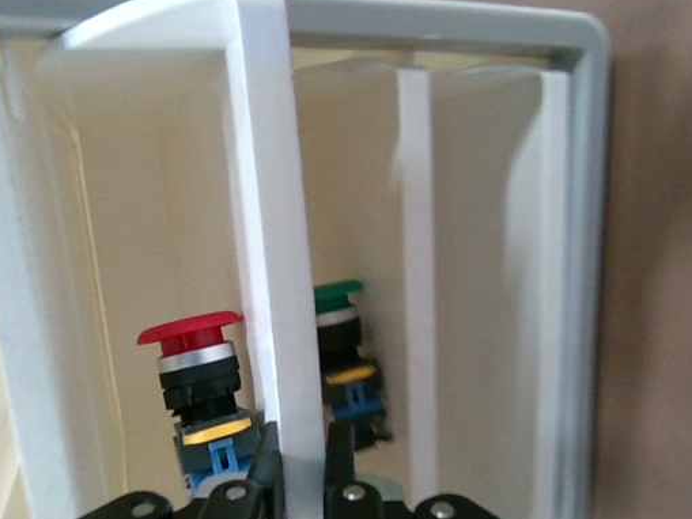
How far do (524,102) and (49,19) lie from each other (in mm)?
176

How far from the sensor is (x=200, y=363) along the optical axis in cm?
16.4

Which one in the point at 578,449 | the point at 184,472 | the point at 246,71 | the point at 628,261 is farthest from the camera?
the point at 578,449

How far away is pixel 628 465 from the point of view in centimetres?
22.4

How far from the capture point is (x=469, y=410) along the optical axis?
0.943ft

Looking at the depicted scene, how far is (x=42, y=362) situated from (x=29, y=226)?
1.51 inches

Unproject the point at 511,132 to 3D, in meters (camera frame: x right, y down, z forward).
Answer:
(0.073, -0.056, 0.234)

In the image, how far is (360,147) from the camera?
0.726 feet

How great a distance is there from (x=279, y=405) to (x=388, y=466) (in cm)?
11.9

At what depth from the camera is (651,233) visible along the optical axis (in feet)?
0.675

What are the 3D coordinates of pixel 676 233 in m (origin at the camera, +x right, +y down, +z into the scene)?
(0.123, -0.010, 0.197)

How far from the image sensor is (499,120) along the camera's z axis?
0.240 m

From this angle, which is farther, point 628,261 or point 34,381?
point 628,261

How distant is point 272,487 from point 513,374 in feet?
0.530

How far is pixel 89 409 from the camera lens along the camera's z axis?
0.587 ft

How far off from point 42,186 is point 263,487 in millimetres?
113

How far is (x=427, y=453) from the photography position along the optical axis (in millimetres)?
212

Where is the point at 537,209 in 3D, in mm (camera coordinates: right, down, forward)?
(82, -21, 228)

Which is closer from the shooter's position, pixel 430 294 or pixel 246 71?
pixel 246 71

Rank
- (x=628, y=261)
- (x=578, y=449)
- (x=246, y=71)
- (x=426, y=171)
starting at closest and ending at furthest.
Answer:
(x=246, y=71) < (x=426, y=171) < (x=628, y=261) < (x=578, y=449)

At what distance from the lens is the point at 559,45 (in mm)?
201

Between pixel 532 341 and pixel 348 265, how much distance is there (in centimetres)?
9.1
